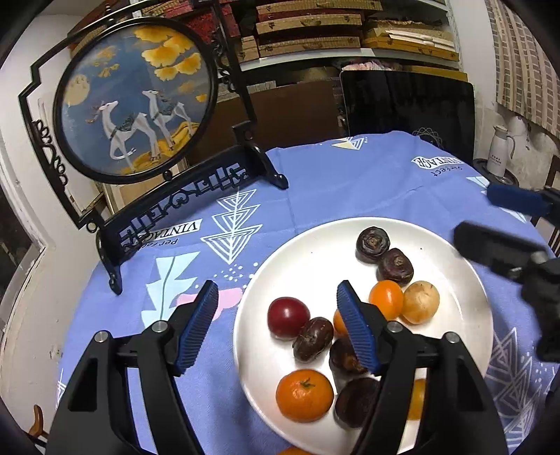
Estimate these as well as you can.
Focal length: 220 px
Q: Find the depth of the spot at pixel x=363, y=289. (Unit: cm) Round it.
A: 21 centimetres
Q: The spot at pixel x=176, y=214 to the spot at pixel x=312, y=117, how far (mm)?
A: 894 millimetres
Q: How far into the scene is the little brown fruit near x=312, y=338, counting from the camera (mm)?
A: 151 millimetres
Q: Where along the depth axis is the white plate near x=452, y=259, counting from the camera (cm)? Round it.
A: 18 centimetres
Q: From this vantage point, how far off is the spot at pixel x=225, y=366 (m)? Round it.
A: 0.18 metres
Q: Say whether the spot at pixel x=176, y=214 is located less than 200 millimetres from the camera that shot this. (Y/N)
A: N
